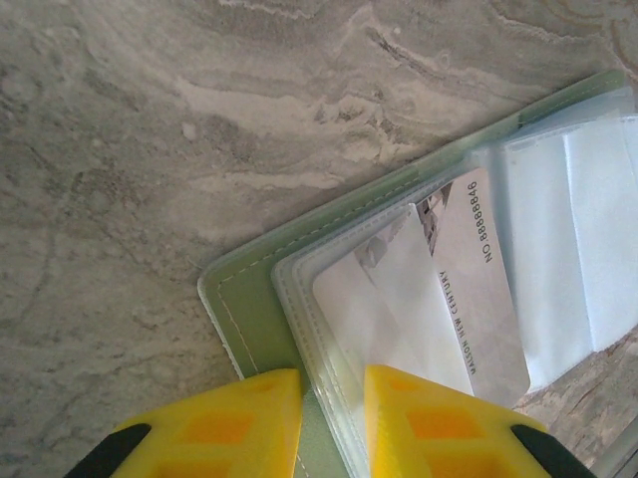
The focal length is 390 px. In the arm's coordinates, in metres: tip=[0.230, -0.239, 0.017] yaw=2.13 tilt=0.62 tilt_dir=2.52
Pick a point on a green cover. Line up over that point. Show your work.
Green cover: pixel (254, 298)
Going straight down, the gripper lands at: (325, 383)
Error right in the picture ≈ -0.016 m
Error up in the picture ≈ 0.024 m
Picture right, in the arm's axes = (cos(yaw), sin(yaw)) = (cos(2.13), sin(2.13)) = (-0.531, 0.848)
Picture up, in the arm's axes = (-sin(yaw), cos(yaw)) = (-0.848, -0.531)
Move = error right × picture right + error up × picture up = -0.016 × (-0.531, 0.848) + 0.024 × (-0.848, -0.531) = (-0.012, -0.026) m
Target = tip + move = (0.230, -0.239) + (-0.012, -0.026) = (0.218, -0.265) m
Distance to move = √((-0.012)² + (-0.026)²) = 0.029 m
Already lined up (within 0.02 m)? 0.029 ≥ 0.02, so no
